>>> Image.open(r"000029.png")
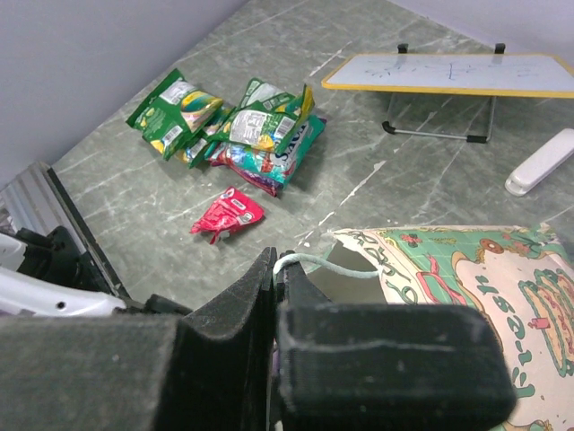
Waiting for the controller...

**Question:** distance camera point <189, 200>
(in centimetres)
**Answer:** 59.7 centimeters

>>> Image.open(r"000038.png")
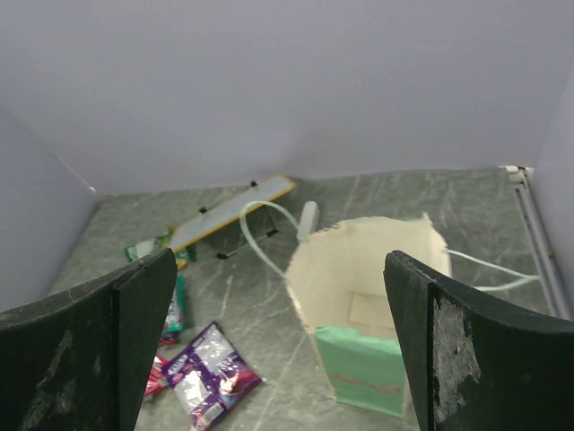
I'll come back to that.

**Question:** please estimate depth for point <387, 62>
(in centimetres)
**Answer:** 63.4 centimeters

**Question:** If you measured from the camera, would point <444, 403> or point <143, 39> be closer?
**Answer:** point <444, 403>

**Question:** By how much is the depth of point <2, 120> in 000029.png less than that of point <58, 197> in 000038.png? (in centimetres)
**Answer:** 33.7 centimeters

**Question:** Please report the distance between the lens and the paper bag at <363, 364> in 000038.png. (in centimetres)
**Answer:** 42.1 centimeters

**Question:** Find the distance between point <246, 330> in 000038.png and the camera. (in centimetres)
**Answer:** 69.6 centimeters

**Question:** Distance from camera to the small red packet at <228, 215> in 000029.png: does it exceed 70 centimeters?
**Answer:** no

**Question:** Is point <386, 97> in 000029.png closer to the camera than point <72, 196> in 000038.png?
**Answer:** yes

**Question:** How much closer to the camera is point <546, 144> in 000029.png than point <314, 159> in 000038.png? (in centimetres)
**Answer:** 40.5 centimeters

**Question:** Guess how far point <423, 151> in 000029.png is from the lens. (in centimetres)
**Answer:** 53.1 centimeters

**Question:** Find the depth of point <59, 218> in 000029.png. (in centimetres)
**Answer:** 64.7 centimeters

